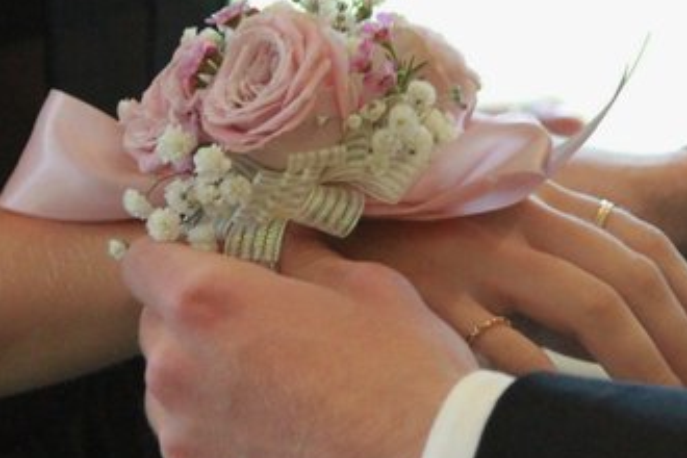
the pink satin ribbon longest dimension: 18.3 centimeters.
